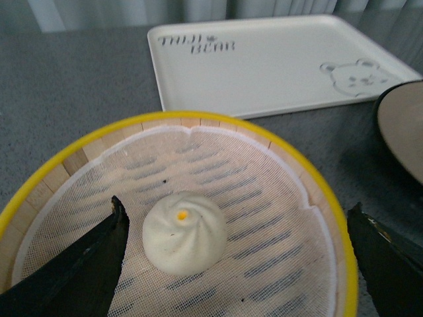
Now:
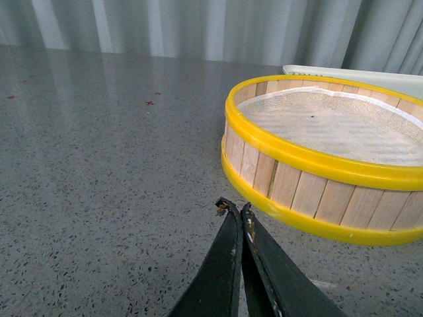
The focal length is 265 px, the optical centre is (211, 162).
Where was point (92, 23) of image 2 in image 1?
out of view
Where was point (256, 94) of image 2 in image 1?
[68, 173]
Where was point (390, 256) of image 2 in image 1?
out of view
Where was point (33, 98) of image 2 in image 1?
out of view
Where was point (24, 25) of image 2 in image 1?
out of view
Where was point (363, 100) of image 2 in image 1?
[229, 135]
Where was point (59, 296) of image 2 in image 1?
out of view
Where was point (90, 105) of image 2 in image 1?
out of view
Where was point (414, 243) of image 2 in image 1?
out of view
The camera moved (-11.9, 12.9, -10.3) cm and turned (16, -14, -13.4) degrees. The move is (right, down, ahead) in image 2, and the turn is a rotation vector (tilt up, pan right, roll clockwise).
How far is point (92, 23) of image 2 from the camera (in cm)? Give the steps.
Same point in image 1: out of view, so can't triangulate
Estimated depth ≈ 67.9 cm
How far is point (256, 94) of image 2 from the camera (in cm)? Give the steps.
Same point in image 1: (68, 173)
Lens distortion: small
With the camera's turn undone = (68, 173) rotated by (-16, 14, 13.4) degrees = (133, 220)
Disparity in y = 220 − 94 = 126 px
Pixels from centre = 220 − 162 = 58 px
Depth = (focal length × move down − pixels from centre × move ahead) / disparity = (265 × 12.9 − 58 × (-10.3)) / 126 = (3418.5 − (-597.4)) / 126 = 4015.9 / 126 = 31.9 cm
